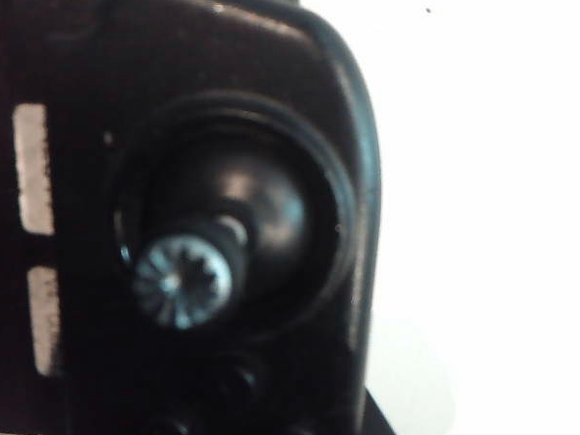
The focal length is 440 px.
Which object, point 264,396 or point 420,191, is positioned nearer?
point 264,396

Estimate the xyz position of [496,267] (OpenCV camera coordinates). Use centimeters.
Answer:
(4.7, 1.1, 10.1)

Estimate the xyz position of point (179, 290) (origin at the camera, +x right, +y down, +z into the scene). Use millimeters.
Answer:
(-15, 10, 61)

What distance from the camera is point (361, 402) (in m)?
0.072

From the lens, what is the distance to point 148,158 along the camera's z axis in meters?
0.064

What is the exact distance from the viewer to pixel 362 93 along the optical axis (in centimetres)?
6.1

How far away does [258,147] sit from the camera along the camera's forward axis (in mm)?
62

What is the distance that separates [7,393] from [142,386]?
3.3 centimetres

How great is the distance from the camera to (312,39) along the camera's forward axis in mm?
59

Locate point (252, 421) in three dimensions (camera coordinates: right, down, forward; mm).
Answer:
(-6, 32, 70)

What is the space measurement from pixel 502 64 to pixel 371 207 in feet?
0.158

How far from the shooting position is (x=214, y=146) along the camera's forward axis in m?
0.063

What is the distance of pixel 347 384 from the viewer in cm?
6.9

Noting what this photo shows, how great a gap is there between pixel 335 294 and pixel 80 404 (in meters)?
0.047

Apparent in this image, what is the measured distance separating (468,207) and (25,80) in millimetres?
86

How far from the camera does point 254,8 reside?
0.193 feet

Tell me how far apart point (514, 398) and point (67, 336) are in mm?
104

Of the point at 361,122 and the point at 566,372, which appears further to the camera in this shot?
the point at 566,372

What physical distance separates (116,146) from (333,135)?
0.031 m

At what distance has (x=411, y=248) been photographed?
0.101 m

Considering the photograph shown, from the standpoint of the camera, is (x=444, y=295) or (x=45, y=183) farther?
(x=444, y=295)
